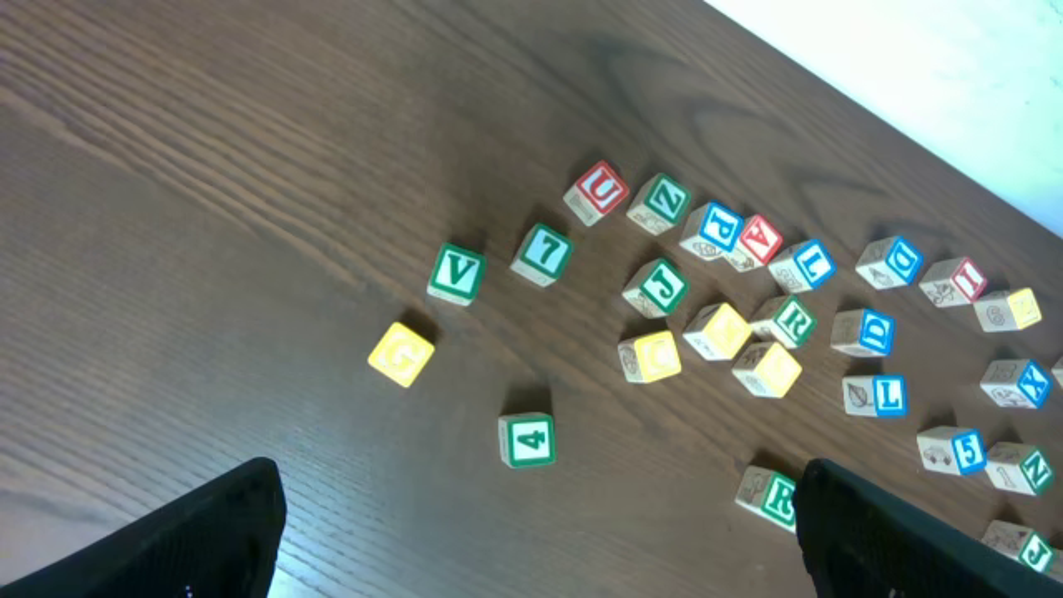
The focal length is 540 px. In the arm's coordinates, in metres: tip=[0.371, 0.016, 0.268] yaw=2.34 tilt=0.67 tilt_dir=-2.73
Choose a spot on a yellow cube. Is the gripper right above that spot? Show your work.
Yellow cube: at (401, 356)
Where the gripper would land: (423, 415)
Error right in the image: about -0.016 m
Error up in the image: about 0.037 m
Image right, in the arm's axes = (cos(yaw), sin(yaw)) = (cos(2.34), sin(2.34)) = (-0.696, 0.718)
Image up, in the arm's axes = (-sin(yaw), cos(yaw)) = (-0.718, -0.696)
Move = error right * image right + error up * image up = -0.016 * (-0.696, 0.718) + 0.037 * (-0.718, -0.696) = (-0.015, -0.037) m
Target = tip + move = (0.371, 0.016) + (-0.015, -0.037) = (0.356, -0.021) m
Distance to move = sqrt((-0.015)^2 + (-0.037)^2) = 0.040 m
Lined up (within 0.02 m)? 0.040 >= 0.02, so no
